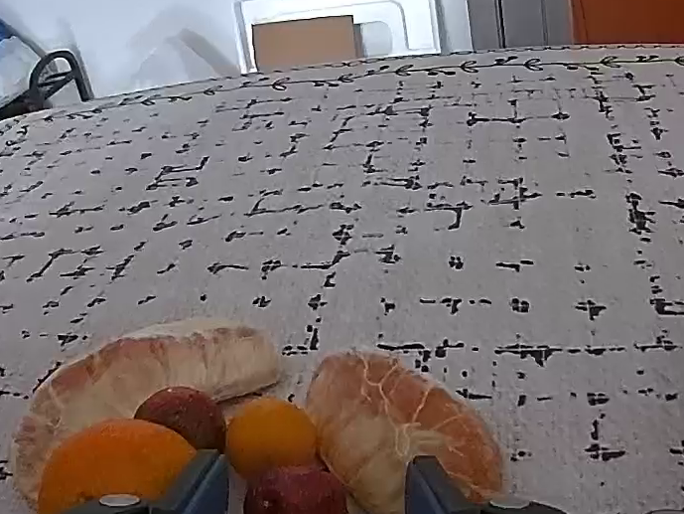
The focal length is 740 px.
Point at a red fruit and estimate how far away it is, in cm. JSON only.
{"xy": [295, 507], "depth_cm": 16.2}
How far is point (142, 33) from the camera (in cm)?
176.5
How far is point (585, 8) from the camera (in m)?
0.546
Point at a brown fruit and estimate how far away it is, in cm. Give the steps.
Position in the image: (191, 414)
Endpoints: (150, 395), (225, 432)
Apparent size = √((225 - 150)² + (432 - 395)²) = 84 px
Physical size ≈ 2.3 cm
Distance = focal length · physical size / apparent size = 740 · 2.3 / 84 = 20.3 cm
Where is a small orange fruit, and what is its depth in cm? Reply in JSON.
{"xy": [107, 458], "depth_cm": 16.2}
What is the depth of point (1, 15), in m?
1.802
